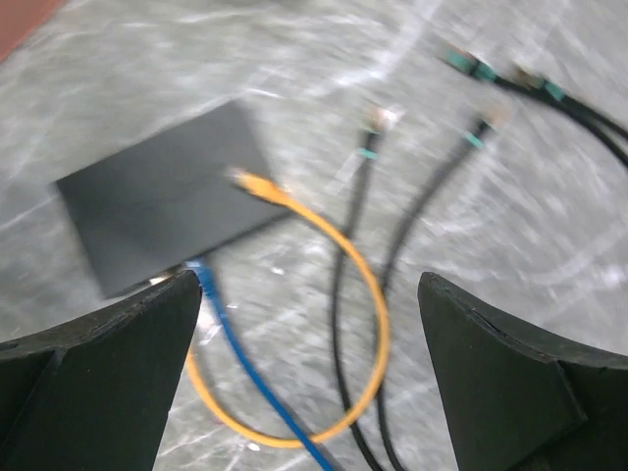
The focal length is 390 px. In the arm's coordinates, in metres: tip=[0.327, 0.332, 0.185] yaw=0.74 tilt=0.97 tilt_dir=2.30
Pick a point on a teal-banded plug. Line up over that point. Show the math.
Teal-banded plug: at (465, 63)
Going straight down, the gripper lands at: (314, 276)
Gap right in the picture ≈ 0.129 m
Gap up in the picture ≈ 0.180 m
Picture right, in the arm's axes = (cos(yaw), sin(yaw)) = (cos(0.74), sin(0.74)) = (0.738, 0.674)
Picture up, in the arm's axes = (-sin(yaw), cos(yaw)) = (-0.674, 0.738)
Move = gap right × picture right + gap up × picture up = 0.129 × (0.738, 0.674) + 0.180 × (-0.674, 0.738) = (-0.026, 0.220) m
New position = tip + move = (0.327, 0.332) + (-0.026, 0.220) = (0.301, 0.552) m
Length of the move = √((-0.026)² + 0.220²) = 0.222 m
Lined up already (within 0.02 m)? 0.222 ≥ 0.02, so no
